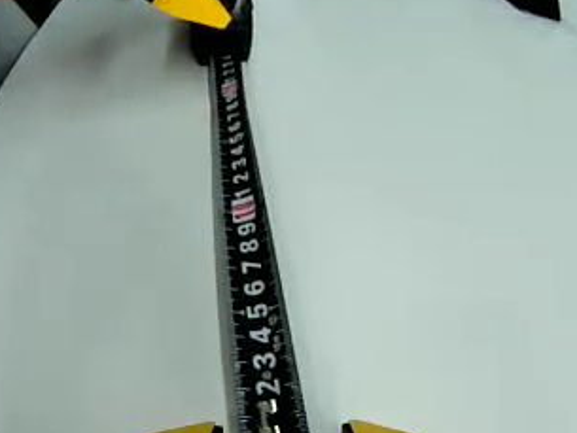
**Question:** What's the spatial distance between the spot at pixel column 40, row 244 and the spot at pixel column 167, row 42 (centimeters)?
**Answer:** 20.2 centimeters.

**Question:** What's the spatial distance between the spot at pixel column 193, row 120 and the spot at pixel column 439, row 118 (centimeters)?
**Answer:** 15.0 centimeters.

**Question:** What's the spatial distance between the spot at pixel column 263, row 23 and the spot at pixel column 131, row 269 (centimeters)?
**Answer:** 24.9 centimeters.

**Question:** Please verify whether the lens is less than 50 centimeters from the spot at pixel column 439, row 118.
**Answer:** Yes.

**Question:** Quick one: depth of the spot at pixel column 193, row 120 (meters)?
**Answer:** 0.228 meters.

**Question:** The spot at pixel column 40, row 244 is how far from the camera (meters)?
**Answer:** 0.173 meters.

